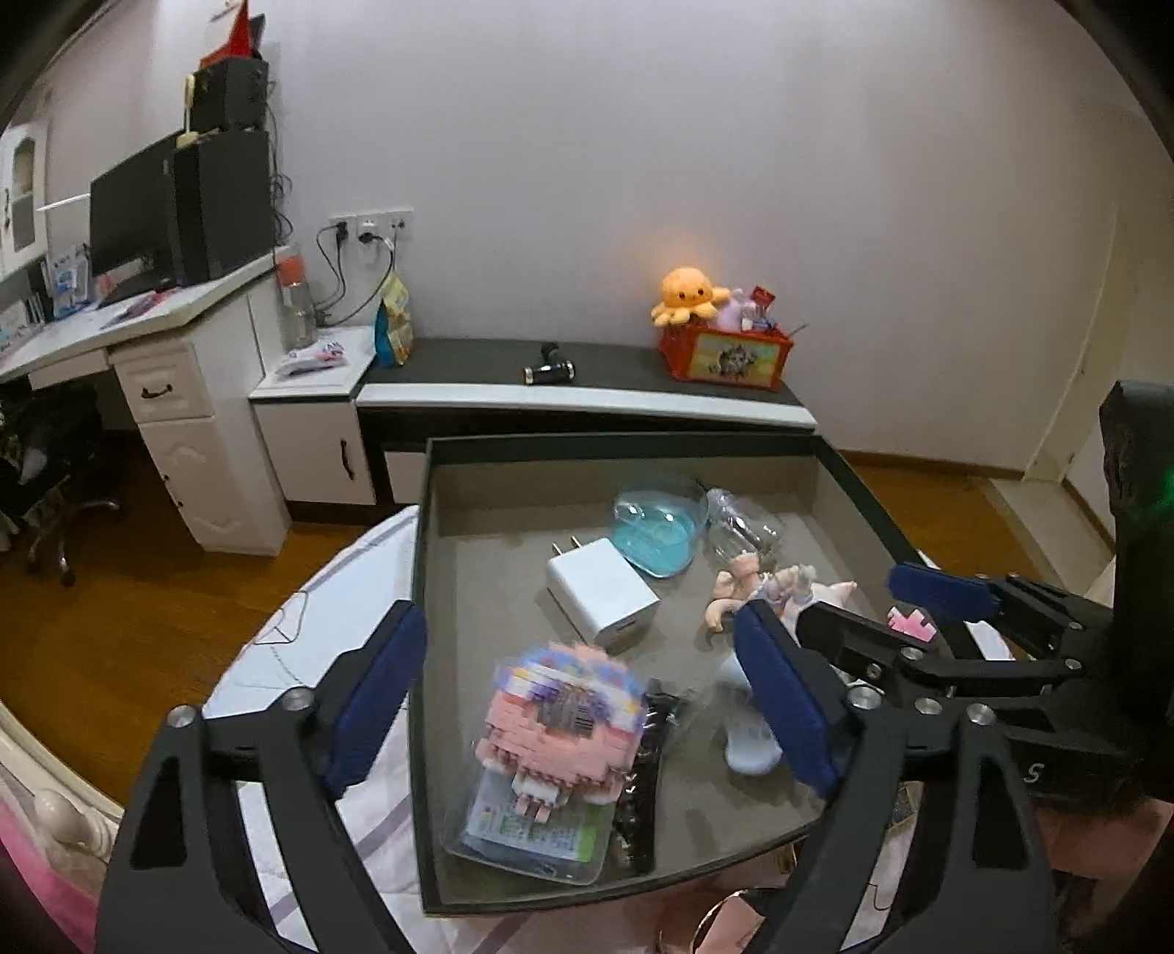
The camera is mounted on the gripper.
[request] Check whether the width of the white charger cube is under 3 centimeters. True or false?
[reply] False
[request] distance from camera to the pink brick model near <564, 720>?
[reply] 13.5 centimeters
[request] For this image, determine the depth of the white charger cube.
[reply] 22.2 centimeters
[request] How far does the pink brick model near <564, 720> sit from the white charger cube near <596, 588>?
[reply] 9.2 centimeters
